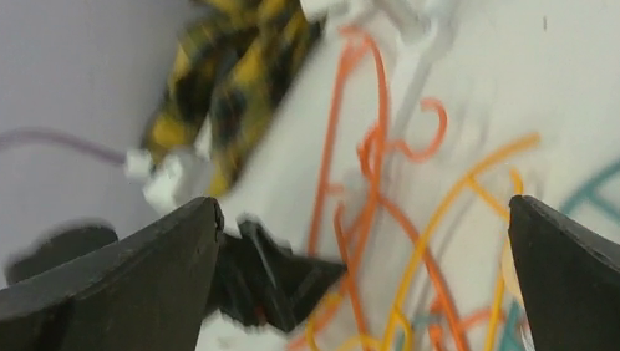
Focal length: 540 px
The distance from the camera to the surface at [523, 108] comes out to forty-eight centimetres.
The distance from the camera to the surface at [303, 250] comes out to fifty-nine centimetres.
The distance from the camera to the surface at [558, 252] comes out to eleven centimetres.
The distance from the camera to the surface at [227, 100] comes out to seventy-three centimetres.
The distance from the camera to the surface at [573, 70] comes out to forty-six centimetres.
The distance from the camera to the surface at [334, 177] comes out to sixty centimetres.
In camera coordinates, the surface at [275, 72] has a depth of sixty-nine centimetres.
